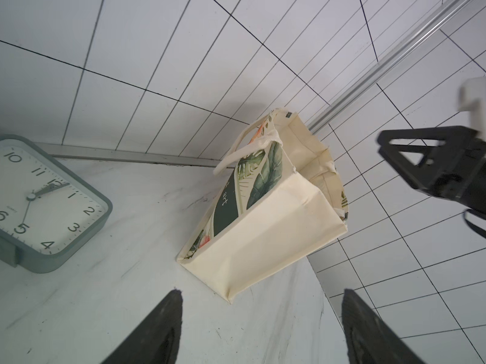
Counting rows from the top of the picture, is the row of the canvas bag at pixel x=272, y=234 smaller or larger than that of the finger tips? Smaller.
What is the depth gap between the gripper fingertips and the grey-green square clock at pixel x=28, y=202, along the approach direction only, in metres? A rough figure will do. 0.14 m.
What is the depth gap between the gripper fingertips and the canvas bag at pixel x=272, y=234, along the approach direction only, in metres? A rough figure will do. 0.19 m.
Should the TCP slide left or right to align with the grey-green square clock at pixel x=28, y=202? Left.
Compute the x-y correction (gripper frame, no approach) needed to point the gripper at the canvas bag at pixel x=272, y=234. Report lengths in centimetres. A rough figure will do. Right: 2 cm and down: 12 cm.
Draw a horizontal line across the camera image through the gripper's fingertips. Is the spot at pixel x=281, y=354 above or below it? Below.
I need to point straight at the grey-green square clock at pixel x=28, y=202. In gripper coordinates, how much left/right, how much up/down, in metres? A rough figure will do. Left: 0.26 m and down: 0.04 m.
